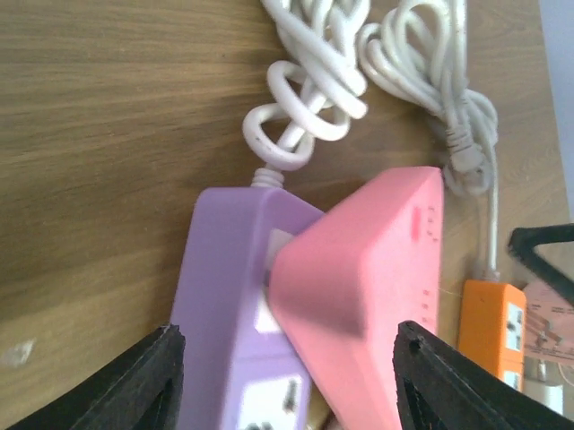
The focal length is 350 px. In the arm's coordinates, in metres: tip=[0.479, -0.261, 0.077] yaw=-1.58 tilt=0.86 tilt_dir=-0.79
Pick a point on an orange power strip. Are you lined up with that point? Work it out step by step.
Orange power strip: pixel (491, 333)
Spot straight below the gripper: (252, 335)
Offset right in the image: about 0.220 m
Offset up in the image: about -0.032 m
Image right, in the arm's axes = (cos(yaw), sin(yaw)) = (cos(-1.58), sin(-1.58)) = (-0.009, -1.000)
Image up, in the arm's axes = (-sin(yaw), cos(yaw)) = (1.000, -0.009)
Move = offset right * image right + offset up * image up = 0.220 * (-0.009, -1.000) + (-0.032) * (1.000, -0.009) = (-0.034, -0.220) m
Target = tip + move = (0.479, -0.261) + (-0.034, -0.220) = (0.445, -0.481) m
Distance to move = sqrt((-0.034)^2 + (-0.220)^2) = 0.223 m
Lined up (within 0.02 m)? 0.223 >= 0.02, so no
